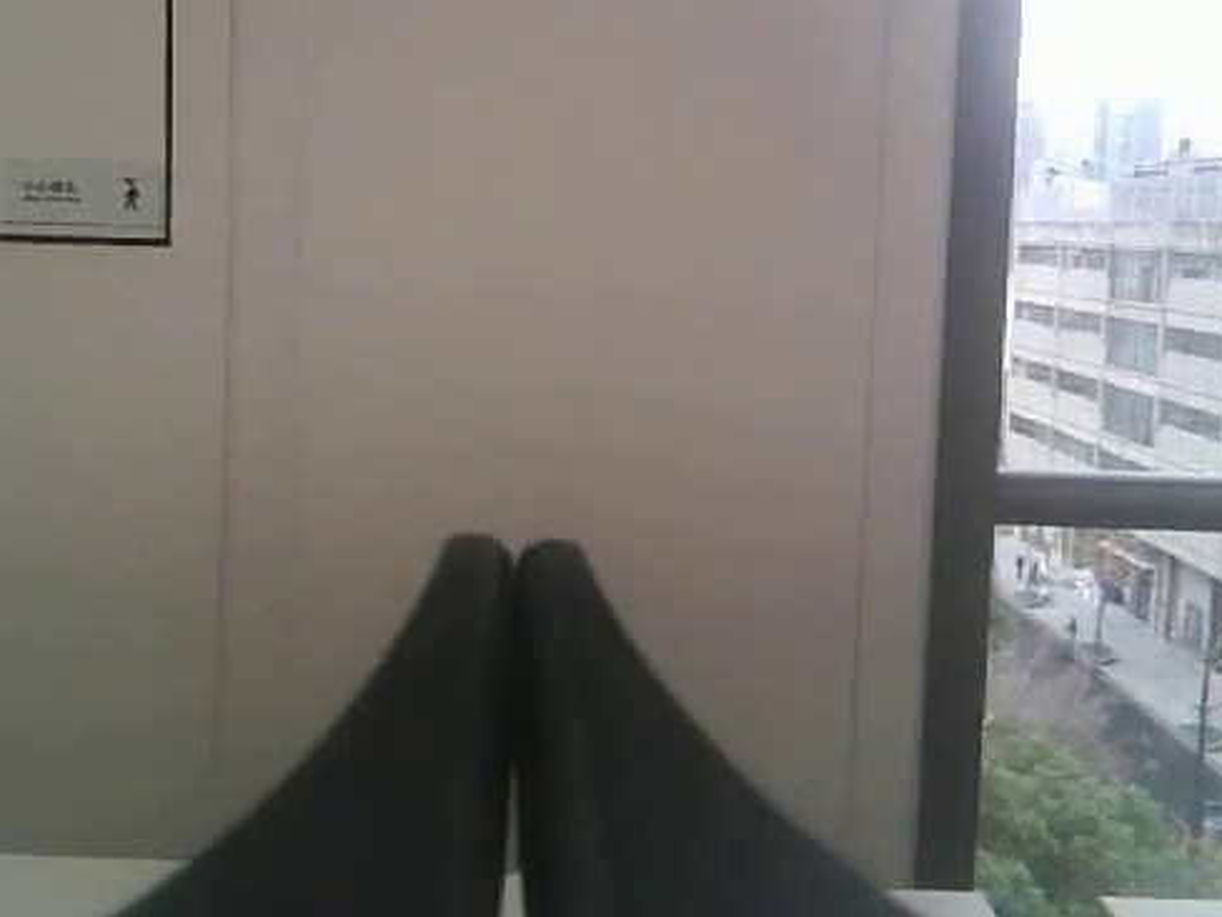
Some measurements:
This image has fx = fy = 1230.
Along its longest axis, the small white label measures 0.14 m.
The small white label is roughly 0.06 m across.
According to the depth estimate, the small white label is 1.10 m from the camera.
